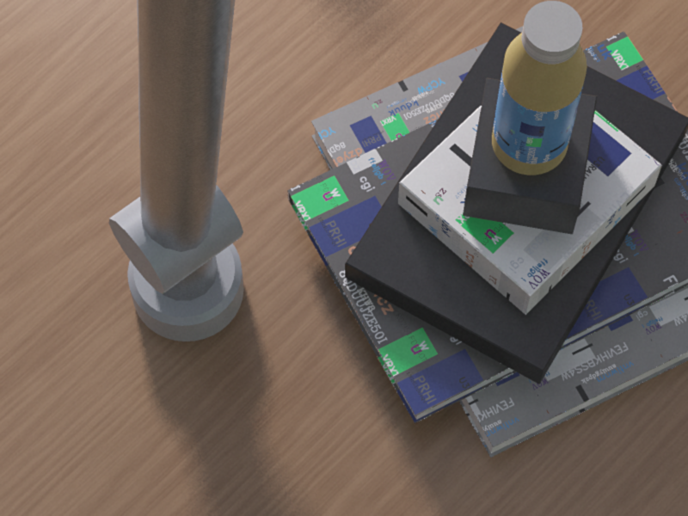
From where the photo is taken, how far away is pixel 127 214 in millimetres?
1100

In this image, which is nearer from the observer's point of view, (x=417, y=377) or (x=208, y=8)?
(x=208, y=8)

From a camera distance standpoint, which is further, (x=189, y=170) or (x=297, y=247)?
(x=297, y=247)

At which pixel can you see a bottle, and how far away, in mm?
(540, 90), 1009 mm

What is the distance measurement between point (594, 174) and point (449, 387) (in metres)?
0.153

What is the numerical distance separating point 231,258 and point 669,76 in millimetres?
320

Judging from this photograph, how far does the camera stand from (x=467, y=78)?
1.202m

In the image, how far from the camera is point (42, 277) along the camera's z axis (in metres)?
1.215

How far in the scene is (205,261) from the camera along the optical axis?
111.8cm

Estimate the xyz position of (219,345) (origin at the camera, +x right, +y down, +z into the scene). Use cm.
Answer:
(-7.7, 5.4, 119.7)

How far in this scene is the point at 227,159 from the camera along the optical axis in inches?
49.10

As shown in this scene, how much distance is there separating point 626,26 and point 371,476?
35.6cm

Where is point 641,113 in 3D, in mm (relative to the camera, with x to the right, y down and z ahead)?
(184, -89, 1193)

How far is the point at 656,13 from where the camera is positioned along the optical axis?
4.234 feet

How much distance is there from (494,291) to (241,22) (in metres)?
0.276

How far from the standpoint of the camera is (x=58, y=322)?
120.3cm

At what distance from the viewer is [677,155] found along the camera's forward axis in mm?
1208
